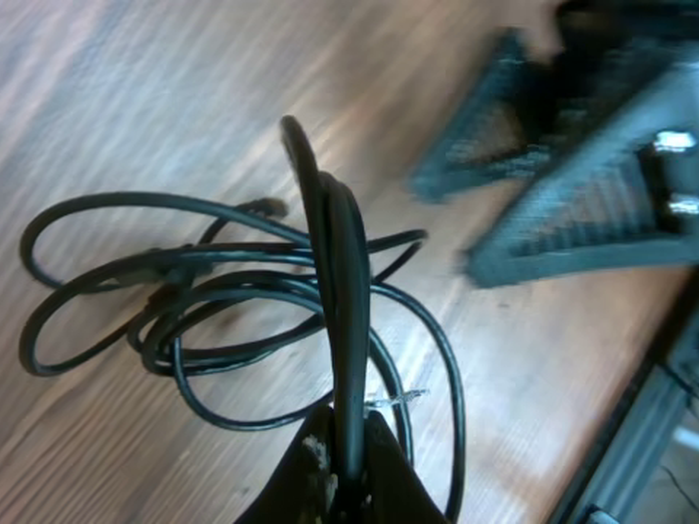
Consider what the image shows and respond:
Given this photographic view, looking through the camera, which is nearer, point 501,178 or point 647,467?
point 501,178

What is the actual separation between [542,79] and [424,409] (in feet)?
0.765

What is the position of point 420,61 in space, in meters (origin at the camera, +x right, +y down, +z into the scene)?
(0.048, -0.135, 0.319)

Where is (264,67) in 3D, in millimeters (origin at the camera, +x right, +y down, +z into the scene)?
(-51, -117, 284)

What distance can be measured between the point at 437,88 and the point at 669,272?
276 millimetres

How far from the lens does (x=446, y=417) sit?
34.7 cm

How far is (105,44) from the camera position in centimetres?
25.4

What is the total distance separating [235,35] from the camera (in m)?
0.277

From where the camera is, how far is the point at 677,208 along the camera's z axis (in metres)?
0.135

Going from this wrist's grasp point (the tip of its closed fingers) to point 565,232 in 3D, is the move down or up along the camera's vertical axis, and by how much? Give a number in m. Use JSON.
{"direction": "up", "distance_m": 0.043}

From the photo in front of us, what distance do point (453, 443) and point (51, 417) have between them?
0.263 m

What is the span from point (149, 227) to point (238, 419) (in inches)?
5.04

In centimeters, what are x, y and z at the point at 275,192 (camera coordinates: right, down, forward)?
(-4.5, -4.2, 29.2)

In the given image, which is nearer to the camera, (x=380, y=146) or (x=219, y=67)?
(x=219, y=67)

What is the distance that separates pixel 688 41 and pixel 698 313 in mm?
370

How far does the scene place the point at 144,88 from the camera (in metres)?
0.263

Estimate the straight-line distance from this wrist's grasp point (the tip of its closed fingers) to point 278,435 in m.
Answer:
0.227

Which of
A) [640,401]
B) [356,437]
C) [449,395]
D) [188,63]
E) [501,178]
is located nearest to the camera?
[356,437]

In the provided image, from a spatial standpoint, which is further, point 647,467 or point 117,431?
point 647,467

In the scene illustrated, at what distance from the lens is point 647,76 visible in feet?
0.390

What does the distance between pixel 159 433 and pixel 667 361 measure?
0.400 m

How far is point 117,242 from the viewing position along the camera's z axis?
0.864 ft

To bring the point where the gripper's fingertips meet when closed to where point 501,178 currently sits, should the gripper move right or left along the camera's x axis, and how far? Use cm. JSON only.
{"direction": "right", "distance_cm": 7.0}

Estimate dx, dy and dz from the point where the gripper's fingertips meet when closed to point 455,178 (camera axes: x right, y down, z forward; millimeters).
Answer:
(48, -72, 119)

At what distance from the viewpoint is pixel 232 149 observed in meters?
0.281

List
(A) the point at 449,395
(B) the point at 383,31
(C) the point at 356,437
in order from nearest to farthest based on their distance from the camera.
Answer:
(C) the point at 356,437 < (B) the point at 383,31 < (A) the point at 449,395

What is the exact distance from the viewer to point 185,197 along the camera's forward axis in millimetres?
269
